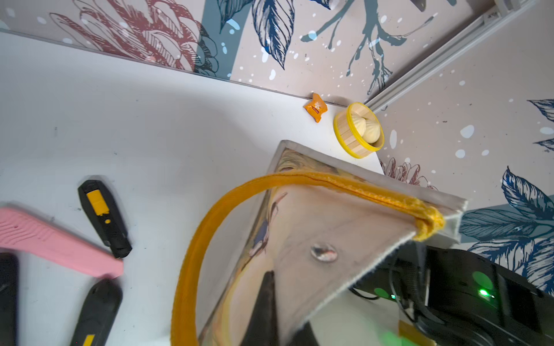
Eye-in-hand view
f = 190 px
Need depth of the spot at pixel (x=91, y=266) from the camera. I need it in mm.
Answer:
Close to 239 millimeters.
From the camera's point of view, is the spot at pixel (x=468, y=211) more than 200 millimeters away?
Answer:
yep
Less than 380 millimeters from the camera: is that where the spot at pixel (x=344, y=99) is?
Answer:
nope
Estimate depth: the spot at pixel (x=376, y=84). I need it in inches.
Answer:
The spot at pixel (x=376, y=84) sits about 28.6 inches away.
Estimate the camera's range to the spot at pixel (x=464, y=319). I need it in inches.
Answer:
About 6.7 inches from the camera.
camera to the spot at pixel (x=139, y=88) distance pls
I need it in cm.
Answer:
About 35.5 centimeters from the camera.
